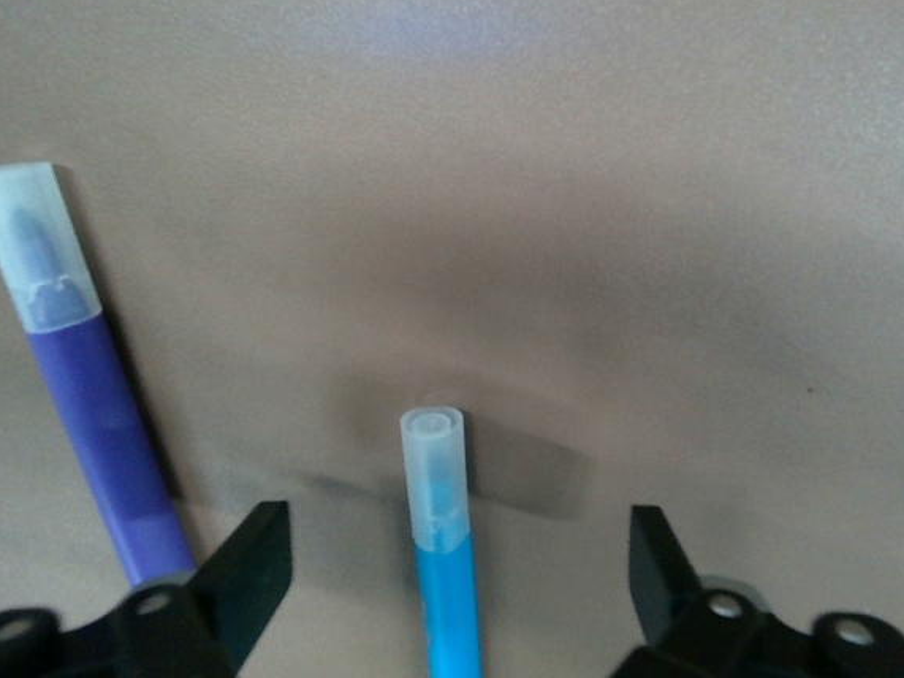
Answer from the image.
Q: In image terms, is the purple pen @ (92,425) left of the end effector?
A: Yes
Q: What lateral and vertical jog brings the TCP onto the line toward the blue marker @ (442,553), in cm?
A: 0.6 cm to the left / 0.6 cm down
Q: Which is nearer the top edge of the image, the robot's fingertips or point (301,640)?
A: The robot's fingertips
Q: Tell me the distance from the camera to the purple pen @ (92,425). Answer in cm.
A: Approximately 14.6 cm
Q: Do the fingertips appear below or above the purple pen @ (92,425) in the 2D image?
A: Below
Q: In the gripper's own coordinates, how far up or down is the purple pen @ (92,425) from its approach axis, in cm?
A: 3.2 cm up
